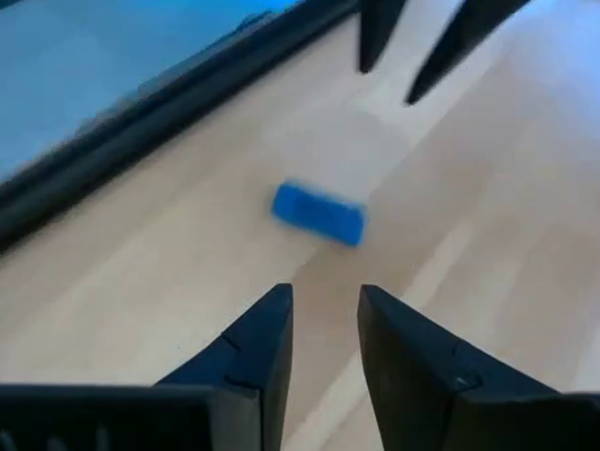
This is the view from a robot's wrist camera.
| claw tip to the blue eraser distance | 5 inches |
